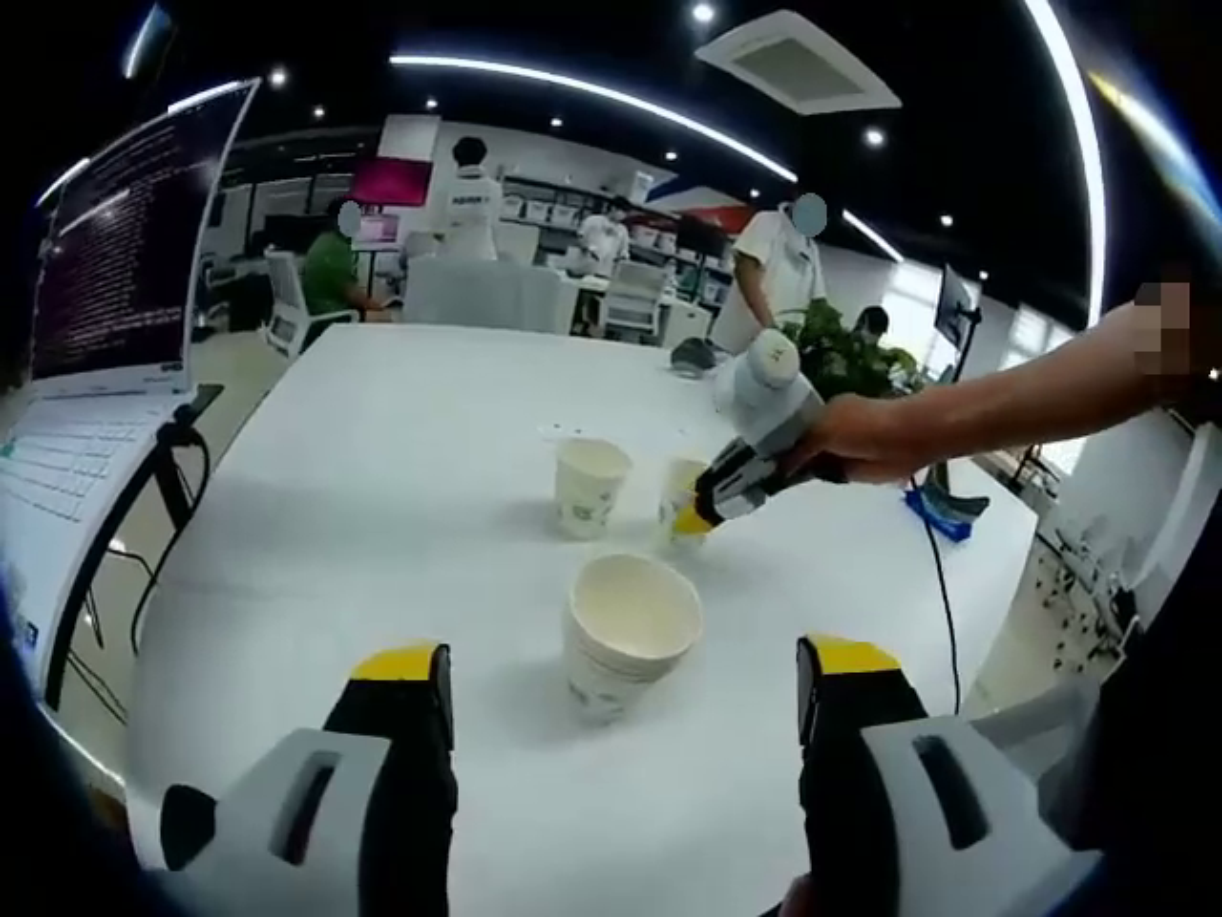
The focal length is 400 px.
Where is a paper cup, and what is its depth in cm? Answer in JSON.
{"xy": [592, 467], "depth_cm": 38.8}
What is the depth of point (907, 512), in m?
0.68
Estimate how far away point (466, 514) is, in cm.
39.7
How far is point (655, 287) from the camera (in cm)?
311.1
